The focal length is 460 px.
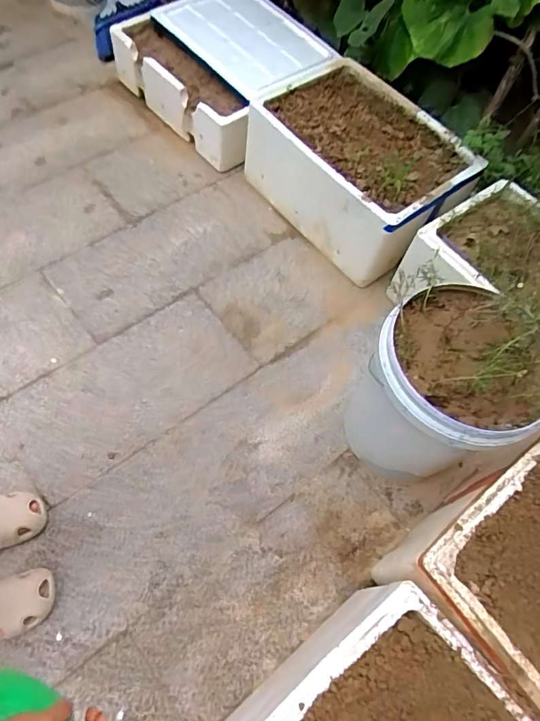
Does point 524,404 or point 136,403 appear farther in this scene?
point 136,403

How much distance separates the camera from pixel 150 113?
1531mm

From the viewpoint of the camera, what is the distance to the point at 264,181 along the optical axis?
1439 mm

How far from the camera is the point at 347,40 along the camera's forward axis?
57.47 inches

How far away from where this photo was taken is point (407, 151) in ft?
4.364

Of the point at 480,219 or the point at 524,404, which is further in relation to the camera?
the point at 480,219

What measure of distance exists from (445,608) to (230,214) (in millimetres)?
1156

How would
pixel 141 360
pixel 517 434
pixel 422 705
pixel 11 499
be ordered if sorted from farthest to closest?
pixel 141 360 > pixel 11 499 > pixel 517 434 > pixel 422 705

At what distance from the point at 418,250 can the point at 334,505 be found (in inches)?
26.09

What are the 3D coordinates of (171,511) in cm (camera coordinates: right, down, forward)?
(-21.8, 33.4, 97.2)

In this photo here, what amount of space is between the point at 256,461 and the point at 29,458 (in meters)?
0.514

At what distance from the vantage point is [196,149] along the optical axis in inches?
57.48

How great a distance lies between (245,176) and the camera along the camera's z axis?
148.7cm

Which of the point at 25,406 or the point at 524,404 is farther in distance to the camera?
the point at 25,406

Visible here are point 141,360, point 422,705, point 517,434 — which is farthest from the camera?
point 141,360

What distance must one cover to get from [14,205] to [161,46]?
0.705 m

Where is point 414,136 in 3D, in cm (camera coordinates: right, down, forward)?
(40.2, -62.3, 136.7)

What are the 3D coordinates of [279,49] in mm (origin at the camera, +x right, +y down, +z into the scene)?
(24, -955, 1506)

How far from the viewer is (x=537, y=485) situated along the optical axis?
800 mm

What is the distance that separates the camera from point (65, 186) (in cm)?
137.0

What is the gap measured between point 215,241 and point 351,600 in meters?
0.988

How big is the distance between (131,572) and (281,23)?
5.358 feet

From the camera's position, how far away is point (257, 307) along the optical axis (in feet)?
4.141
